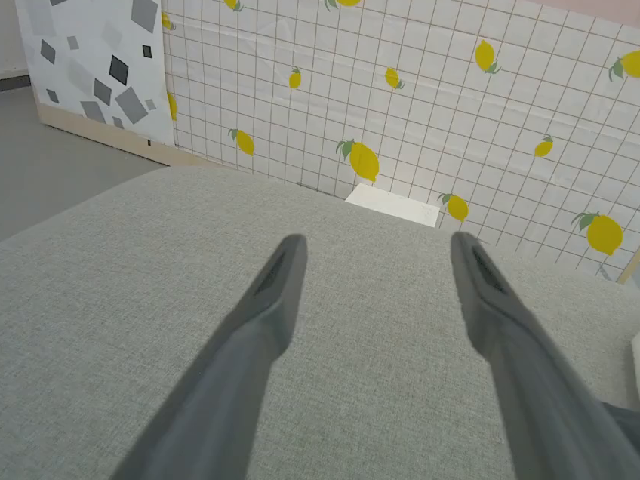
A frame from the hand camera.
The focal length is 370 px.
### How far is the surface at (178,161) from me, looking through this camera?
1160 millimetres

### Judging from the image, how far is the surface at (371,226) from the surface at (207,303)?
187 millimetres

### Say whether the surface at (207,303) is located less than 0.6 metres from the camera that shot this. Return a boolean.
true

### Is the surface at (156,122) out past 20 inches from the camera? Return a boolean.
true

